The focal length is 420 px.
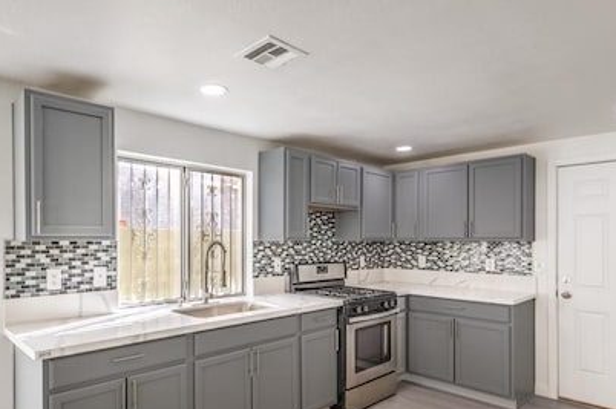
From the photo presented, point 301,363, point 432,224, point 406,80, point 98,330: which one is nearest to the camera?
point 98,330

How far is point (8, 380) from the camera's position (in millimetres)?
2003

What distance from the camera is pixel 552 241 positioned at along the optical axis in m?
3.96

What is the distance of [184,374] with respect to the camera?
2.19 m

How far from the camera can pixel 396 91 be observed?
105 inches

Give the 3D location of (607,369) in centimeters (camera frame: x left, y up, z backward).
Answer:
(-239, -136, -362)

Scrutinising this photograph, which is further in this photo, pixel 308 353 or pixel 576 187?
pixel 576 187

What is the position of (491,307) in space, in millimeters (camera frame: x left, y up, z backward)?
(-1482, -867, -3632)

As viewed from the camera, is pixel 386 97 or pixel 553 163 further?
pixel 553 163

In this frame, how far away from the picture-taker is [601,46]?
86.0 inches

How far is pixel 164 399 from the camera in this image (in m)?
2.08

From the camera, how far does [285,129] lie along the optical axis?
3.39 meters

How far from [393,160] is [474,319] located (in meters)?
1.92

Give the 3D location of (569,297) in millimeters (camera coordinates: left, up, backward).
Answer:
(-2193, -823, -3851)

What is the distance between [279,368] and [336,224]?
1.90 meters

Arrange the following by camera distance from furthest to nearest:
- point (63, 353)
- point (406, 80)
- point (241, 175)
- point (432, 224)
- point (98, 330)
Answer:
point (432, 224) > point (241, 175) > point (406, 80) > point (98, 330) > point (63, 353)

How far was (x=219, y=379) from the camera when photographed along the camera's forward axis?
2.38 meters

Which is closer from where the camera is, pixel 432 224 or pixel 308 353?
pixel 308 353

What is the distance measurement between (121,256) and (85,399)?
1.12 metres

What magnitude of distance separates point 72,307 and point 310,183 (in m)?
2.10

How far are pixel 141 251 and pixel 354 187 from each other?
212cm

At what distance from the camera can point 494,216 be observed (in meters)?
4.03

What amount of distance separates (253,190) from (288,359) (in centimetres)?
146
